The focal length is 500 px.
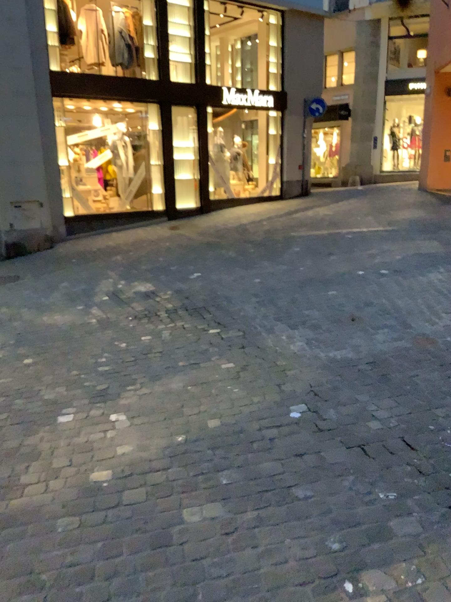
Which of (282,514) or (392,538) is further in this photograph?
(282,514)

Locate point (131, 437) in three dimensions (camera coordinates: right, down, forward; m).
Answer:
(-0.50, 0.77, 2.69)

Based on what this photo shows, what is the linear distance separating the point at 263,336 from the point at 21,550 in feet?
8.42

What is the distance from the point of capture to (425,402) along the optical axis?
277 cm

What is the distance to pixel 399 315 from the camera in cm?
425

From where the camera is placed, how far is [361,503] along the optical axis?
1.99 metres

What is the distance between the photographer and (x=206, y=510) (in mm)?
2043

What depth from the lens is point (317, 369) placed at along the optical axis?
3377mm

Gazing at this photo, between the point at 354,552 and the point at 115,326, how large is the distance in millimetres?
3484

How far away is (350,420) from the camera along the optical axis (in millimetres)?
2641

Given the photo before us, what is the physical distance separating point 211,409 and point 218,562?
1.21 m

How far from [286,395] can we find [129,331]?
2064 millimetres

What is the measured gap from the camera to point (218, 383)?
333 centimetres

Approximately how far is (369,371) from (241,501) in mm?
1494

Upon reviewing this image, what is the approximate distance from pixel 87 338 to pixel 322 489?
3.01 metres

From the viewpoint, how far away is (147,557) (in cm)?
182

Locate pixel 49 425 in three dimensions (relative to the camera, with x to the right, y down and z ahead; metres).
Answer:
(-1.02, 0.77, 2.92)

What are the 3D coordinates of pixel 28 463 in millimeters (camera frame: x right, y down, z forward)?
(-992, 853, 2529)

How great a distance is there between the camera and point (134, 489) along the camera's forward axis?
7.30 feet
